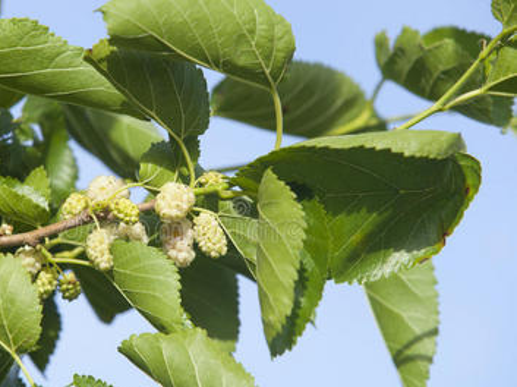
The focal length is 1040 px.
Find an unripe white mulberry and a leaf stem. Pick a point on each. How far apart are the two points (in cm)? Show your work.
Unripe white mulberry: pixel (177, 242), depth ≈ 44.1 cm
Leaf stem: pixel (277, 116), depth ≈ 44.6 cm
Difference across the image ≈ 6.9 cm
Depth difference = 44.6 − 44.1 = 0.5 cm
Straight-line distance = √(difference across the image² + depth difference²) = √(6.9² + 0.5²) = 6.9 cm
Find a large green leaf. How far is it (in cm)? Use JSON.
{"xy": [377, 195], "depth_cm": 41.6}
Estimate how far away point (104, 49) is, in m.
0.42
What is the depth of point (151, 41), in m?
0.41
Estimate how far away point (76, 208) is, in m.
0.43
